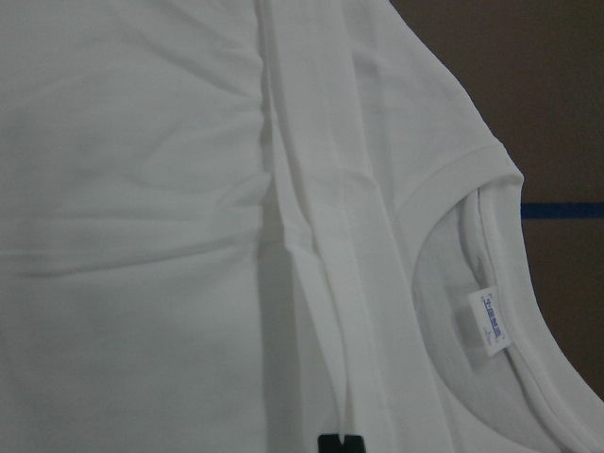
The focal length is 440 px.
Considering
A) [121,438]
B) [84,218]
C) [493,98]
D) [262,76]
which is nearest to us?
[121,438]

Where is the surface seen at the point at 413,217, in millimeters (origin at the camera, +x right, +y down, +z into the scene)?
(59, -4, 233)

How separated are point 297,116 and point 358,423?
5.94 inches

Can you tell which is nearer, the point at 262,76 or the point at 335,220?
the point at 335,220

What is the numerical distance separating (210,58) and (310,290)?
138mm

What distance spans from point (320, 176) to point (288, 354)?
87mm

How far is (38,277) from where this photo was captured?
0.603 ft

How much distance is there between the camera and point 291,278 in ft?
0.67

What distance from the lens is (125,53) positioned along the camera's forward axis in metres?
0.23

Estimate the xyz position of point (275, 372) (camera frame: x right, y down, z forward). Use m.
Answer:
(-0.012, 0.065, 0.193)

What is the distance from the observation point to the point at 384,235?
22.1cm

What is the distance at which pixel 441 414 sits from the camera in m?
0.20

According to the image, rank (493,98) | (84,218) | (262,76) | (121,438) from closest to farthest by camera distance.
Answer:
(121,438) → (84,218) → (262,76) → (493,98)

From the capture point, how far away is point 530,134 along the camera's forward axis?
276 millimetres

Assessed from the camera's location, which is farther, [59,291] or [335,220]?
[335,220]

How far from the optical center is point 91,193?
0.20m

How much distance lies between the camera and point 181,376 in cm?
18.5

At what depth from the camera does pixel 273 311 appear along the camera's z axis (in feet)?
0.66

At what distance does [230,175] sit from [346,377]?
110 mm

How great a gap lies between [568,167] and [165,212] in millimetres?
245

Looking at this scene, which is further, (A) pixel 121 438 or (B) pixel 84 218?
(B) pixel 84 218

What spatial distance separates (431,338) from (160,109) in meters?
0.18

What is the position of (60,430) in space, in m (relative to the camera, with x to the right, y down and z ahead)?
(-0.094, 0.080, 0.169)
